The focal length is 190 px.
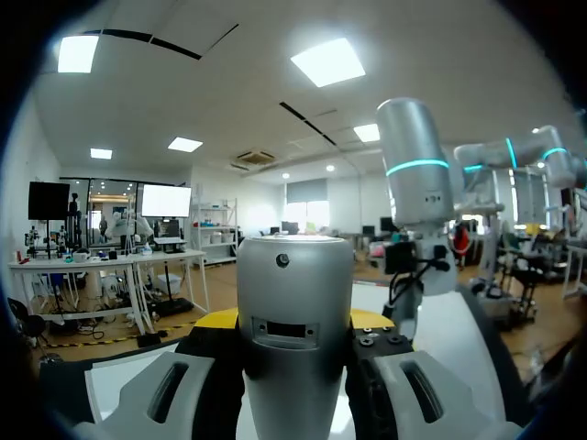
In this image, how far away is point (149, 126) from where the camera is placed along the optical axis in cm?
210.0

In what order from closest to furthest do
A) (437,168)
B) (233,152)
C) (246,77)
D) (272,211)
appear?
(437,168), (246,77), (233,152), (272,211)

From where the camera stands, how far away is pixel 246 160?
438.1 cm

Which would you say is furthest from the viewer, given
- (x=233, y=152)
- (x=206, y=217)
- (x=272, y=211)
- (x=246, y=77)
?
(x=272, y=211)

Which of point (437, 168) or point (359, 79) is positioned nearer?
point (437, 168)

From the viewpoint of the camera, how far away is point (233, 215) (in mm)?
5297

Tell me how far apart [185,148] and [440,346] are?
4338 mm

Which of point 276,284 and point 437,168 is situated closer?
point 276,284

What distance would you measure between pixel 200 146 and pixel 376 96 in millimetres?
3250

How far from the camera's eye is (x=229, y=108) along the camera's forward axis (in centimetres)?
221.3

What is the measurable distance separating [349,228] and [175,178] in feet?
17.292

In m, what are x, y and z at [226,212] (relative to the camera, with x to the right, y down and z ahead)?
(-2.007, -0.410, 5.169)

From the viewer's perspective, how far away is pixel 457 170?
0.248 m

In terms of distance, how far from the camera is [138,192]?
12.977 feet

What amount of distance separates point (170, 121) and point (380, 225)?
5231mm

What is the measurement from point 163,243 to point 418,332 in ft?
6.986

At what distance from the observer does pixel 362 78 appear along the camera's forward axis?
163.6cm

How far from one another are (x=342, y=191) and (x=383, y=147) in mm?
5331

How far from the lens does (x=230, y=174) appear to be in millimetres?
5231

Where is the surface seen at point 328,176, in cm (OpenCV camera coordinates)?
(90.3, -147.9, 552.0)

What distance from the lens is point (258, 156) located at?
417.9cm

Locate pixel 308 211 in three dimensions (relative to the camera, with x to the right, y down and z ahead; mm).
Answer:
(319, -467, 5807)

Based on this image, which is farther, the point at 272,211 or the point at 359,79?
the point at 272,211
